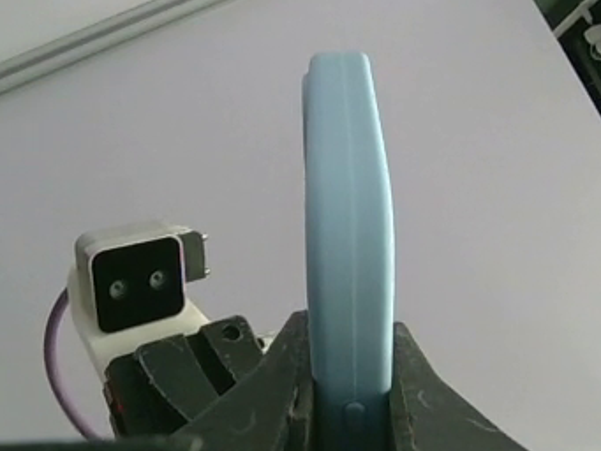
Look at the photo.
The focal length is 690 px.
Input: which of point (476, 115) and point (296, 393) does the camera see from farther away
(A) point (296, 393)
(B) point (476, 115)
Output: B
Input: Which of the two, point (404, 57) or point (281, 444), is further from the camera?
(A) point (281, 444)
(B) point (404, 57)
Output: B
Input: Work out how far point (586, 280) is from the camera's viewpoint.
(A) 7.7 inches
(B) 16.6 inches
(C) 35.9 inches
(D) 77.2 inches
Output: C
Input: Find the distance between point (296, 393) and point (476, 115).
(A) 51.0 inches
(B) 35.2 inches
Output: B
